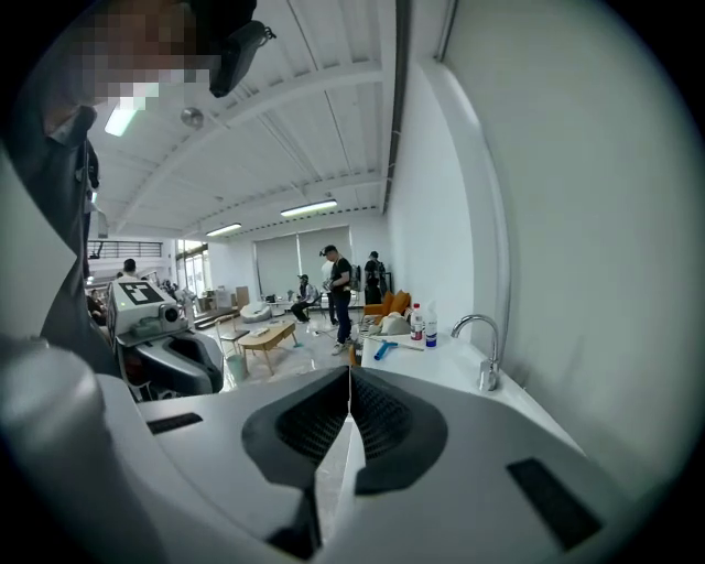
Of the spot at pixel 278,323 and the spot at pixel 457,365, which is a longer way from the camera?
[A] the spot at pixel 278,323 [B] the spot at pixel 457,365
[A] the spot at pixel 278,323
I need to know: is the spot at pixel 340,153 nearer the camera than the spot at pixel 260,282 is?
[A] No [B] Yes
[B] Yes
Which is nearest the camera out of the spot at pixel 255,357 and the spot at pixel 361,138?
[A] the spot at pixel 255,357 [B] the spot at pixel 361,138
[B] the spot at pixel 361,138
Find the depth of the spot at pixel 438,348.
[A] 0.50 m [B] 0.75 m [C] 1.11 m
[B] 0.75 m
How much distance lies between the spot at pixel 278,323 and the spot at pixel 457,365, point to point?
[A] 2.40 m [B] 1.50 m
[A] 2.40 m
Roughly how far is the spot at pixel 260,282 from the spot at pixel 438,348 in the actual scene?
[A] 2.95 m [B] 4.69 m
[B] 4.69 m
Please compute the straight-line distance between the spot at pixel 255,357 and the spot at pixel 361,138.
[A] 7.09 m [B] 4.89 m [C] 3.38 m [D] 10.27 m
[C] 3.38 m
